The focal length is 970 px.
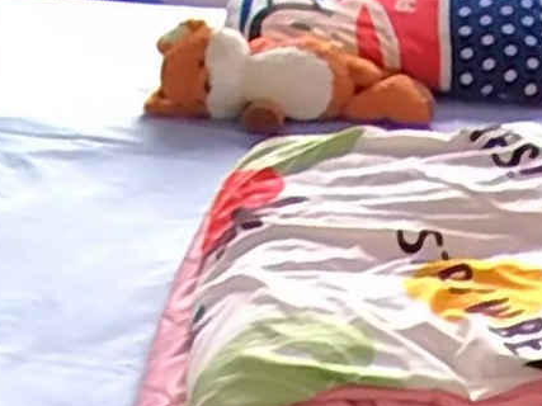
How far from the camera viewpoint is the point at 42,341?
1.046 meters

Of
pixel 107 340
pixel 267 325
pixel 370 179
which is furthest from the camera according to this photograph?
pixel 370 179

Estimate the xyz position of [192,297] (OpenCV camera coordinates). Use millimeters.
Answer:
(-85, 103, 1049)

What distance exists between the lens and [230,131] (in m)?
1.525

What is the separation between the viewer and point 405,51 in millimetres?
1688

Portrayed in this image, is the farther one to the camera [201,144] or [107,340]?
[201,144]

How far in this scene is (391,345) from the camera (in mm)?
851

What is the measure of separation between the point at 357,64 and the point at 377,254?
639mm

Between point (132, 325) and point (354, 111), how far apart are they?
2.088 feet

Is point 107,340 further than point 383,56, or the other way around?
point 383,56

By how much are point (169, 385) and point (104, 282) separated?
25.3 centimetres

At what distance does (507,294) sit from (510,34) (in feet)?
2.795

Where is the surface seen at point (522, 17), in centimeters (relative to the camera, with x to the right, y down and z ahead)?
(44.6, -33.0, 171.1)

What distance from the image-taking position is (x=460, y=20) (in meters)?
1.686

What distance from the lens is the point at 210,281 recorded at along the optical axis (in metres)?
1.027

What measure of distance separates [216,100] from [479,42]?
1.601 feet

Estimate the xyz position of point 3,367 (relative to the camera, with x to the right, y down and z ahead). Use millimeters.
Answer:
(-276, 169, 1002)

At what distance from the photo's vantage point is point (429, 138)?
1.218 m

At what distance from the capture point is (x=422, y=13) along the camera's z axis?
5.545 feet

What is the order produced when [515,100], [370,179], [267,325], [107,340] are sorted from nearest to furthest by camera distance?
[267,325] → [107,340] → [370,179] → [515,100]

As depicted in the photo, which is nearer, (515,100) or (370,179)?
(370,179)

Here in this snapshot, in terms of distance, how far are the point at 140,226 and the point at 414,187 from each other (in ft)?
1.202

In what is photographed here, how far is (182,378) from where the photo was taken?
0.954m
